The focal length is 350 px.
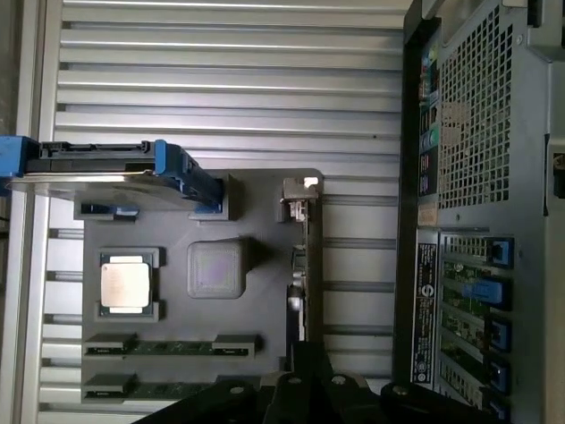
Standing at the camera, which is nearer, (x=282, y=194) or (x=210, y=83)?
(x=282, y=194)

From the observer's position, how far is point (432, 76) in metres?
0.28

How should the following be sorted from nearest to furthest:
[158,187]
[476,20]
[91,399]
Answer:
[158,187], [476,20], [91,399]

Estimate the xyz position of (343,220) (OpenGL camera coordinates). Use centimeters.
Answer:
(5.5, -0.8, -31.6)

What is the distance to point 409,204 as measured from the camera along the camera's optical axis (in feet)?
0.98

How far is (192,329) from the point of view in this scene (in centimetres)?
30.6

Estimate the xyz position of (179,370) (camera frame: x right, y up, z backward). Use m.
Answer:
(-0.088, -0.136, -0.297)

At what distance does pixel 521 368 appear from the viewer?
165 millimetres

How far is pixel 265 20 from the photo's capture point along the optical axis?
32.7 centimetres

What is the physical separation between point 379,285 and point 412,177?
3.89 inches

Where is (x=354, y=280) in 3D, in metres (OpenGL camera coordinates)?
(0.064, -0.061, -0.313)

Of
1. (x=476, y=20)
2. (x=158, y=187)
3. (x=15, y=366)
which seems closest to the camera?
(x=158, y=187)

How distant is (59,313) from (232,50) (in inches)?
11.41

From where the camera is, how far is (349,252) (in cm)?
31.5

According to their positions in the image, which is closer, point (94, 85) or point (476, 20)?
point (476, 20)

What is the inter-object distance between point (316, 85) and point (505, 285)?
22.7 cm

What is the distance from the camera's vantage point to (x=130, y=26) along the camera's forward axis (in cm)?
33.1

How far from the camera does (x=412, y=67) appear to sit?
30.6cm

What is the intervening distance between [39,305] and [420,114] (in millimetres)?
379

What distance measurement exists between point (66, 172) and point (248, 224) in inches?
6.57

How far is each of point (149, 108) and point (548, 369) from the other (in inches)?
13.34

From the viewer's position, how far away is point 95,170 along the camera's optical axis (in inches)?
6.54

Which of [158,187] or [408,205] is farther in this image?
[408,205]
